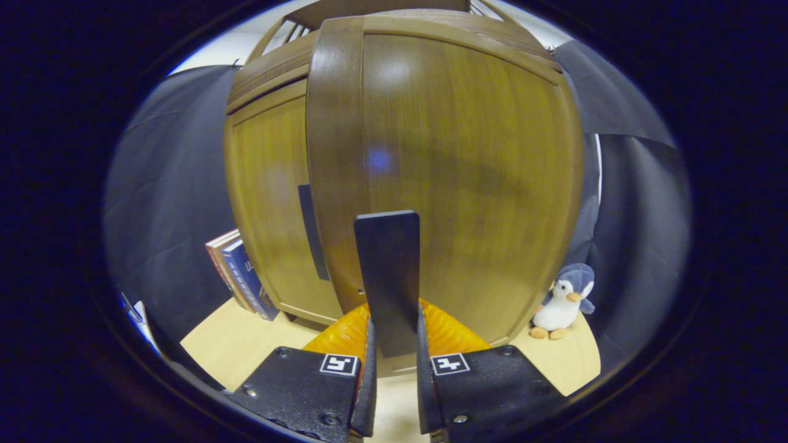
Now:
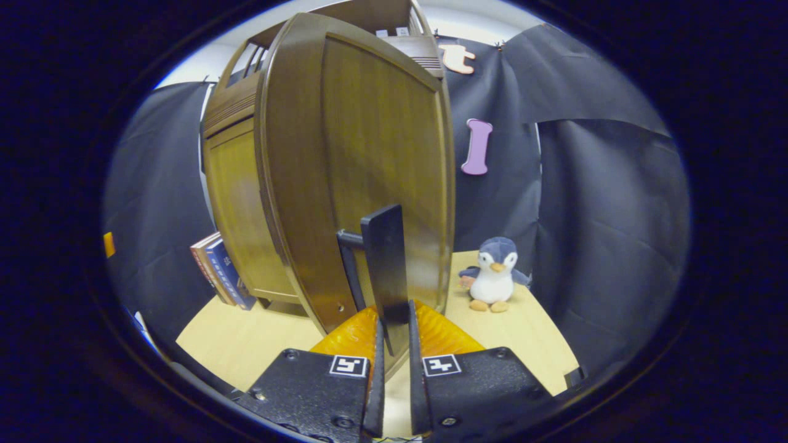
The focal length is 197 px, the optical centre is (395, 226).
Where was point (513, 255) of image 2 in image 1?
[591, 284]
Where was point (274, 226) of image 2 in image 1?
moved
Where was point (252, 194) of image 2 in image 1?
[286, 184]
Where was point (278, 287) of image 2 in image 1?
[310, 305]
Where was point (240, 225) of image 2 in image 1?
[265, 223]
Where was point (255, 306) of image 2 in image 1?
[279, 317]
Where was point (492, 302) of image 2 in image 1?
[553, 329]
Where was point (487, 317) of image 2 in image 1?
[544, 344]
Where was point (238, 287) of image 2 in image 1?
[260, 296]
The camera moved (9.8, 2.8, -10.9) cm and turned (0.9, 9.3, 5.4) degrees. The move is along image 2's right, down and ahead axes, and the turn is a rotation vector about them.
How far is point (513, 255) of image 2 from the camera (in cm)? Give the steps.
Match in image 1: (591, 284)
Lens distortion: too large to triangulate
Depth: about 40.7 cm
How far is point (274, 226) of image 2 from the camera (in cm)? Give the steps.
Match in image 1: it moved, so can't triangulate
Depth: about 8.8 cm
